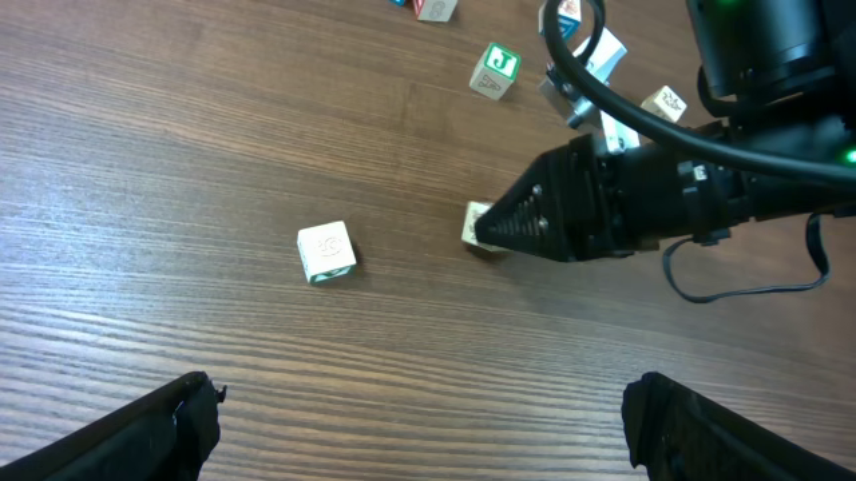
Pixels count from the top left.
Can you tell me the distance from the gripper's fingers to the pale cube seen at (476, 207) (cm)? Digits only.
23.9
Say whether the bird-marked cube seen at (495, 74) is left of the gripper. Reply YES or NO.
NO
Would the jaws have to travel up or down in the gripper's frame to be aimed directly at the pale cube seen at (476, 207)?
down
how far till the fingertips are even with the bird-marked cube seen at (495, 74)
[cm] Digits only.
31.9
